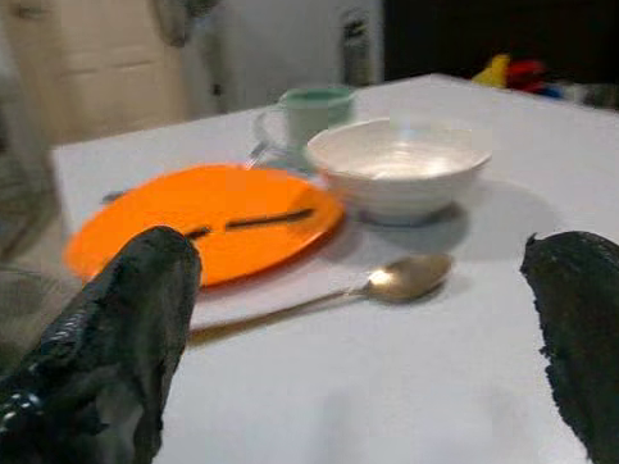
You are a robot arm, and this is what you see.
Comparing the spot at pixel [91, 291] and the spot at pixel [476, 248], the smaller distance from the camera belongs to the spot at pixel [91, 291].
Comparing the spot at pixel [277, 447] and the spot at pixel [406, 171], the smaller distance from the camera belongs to the spot at pixel [277, 447].
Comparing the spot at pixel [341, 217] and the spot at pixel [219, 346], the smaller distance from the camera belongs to the spot at pixel [219, 346].
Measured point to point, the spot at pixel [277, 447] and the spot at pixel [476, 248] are 9.0 inches apart.
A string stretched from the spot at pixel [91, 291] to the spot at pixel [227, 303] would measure 12.0 inches.
